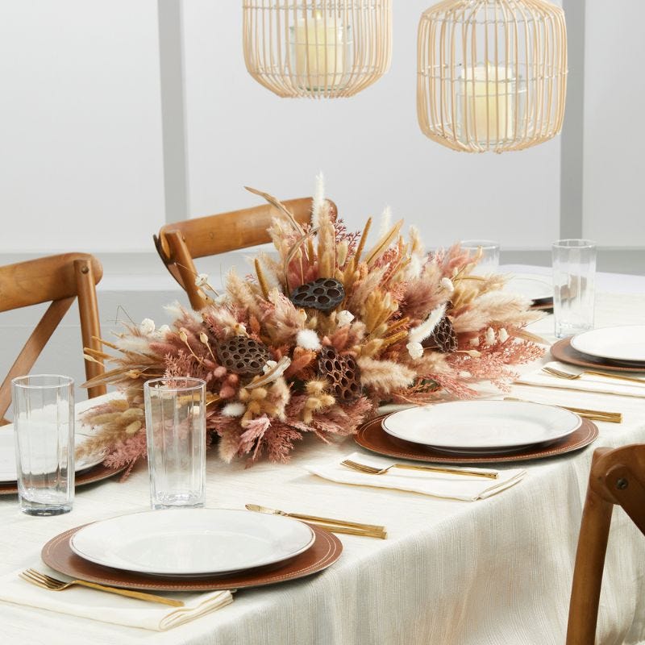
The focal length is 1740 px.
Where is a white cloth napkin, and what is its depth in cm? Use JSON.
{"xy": [418, 478], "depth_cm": 215.5}
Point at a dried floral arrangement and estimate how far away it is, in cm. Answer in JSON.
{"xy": [319, 340], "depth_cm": 234.3}
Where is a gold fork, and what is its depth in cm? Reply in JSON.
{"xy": [64, 585], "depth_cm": 181.4}
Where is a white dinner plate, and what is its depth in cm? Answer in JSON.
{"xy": [193, 540], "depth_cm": 189.3}
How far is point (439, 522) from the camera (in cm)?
199.5
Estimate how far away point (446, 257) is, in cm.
270.2
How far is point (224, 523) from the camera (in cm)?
193.1
